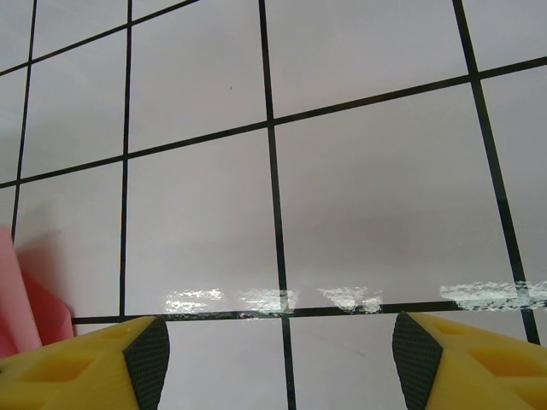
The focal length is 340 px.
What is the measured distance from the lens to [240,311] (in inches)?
6.75

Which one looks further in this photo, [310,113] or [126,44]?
[126,44]

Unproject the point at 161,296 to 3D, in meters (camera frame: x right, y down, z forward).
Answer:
(-0.063, 0.049, 0.189)

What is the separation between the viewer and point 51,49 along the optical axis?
0.263 metres

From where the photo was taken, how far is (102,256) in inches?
8.19

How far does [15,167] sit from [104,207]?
9.8 centimetres

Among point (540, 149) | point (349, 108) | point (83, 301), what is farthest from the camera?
point (83, 301)

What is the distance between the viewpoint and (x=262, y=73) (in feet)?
0.632

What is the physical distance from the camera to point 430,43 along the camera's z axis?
0.163 metres

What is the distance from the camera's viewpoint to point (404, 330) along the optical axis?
8.5cm

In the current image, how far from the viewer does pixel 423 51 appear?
16.4 centimetres

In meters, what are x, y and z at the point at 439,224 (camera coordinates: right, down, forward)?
(0.073, 0.007, 0.148)

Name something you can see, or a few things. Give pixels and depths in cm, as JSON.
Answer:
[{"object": "paper plane", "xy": [26, 299], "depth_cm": 21.4}]

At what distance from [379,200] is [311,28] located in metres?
0.105

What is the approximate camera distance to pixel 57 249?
0.728 ft

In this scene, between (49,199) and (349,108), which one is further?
(49,199)

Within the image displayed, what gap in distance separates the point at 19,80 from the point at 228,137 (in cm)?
20.5

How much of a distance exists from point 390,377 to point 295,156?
0.367ft
